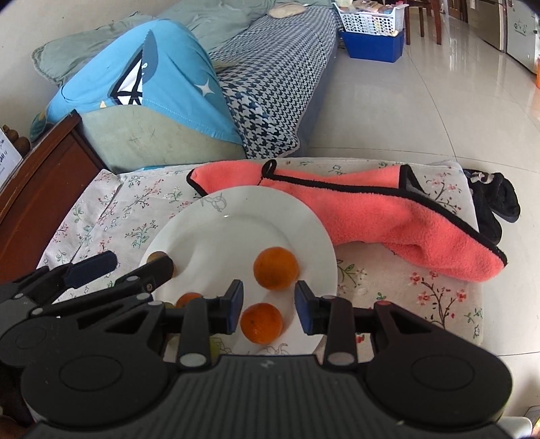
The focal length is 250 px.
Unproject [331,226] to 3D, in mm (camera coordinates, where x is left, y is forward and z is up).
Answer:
(-52, 196, 1)

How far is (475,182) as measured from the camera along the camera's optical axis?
46.3 centimetres

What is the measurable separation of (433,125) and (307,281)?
0.913 meters

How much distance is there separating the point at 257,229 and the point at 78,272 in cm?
16.0

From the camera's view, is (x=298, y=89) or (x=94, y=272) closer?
(x=94, y=272)

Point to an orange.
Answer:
[276, 267]

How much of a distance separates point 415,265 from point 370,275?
4.1 centimetres

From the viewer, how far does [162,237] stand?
10.26 inches

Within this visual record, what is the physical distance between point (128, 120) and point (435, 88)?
1.285m

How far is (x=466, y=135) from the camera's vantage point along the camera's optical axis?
0.655 meters

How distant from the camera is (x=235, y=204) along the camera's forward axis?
25.3cm

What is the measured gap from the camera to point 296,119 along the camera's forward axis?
62.3 cm

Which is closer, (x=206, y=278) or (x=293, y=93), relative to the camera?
(x=206, y=278)

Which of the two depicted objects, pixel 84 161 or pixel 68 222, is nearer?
pixel 68 222

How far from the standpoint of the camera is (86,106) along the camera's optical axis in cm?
32.2

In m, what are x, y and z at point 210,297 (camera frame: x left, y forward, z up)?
(0.050, 0.213, -0.062)

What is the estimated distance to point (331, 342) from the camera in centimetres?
6.6

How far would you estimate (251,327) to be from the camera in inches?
6.35
